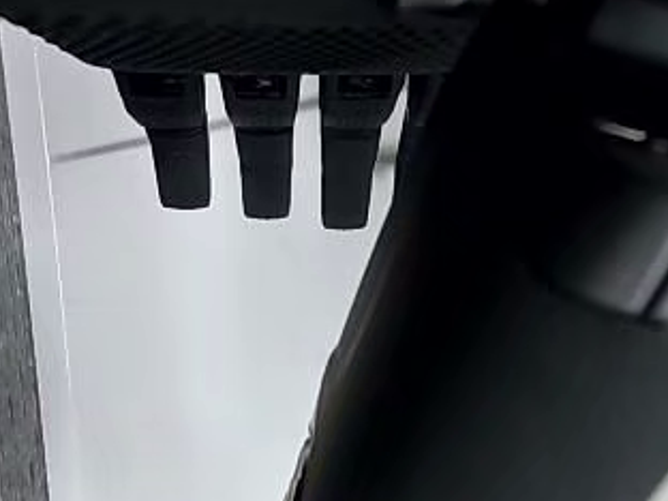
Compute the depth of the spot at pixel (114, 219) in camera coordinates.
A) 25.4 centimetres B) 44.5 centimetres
B)
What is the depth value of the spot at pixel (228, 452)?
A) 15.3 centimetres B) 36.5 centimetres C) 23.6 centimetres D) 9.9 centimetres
B)
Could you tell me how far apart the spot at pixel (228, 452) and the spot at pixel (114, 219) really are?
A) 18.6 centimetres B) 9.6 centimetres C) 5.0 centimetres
A)
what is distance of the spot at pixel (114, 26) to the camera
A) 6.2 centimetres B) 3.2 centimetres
A)
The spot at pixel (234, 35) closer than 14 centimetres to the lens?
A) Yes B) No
A)
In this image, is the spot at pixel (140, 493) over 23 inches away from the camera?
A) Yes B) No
B)
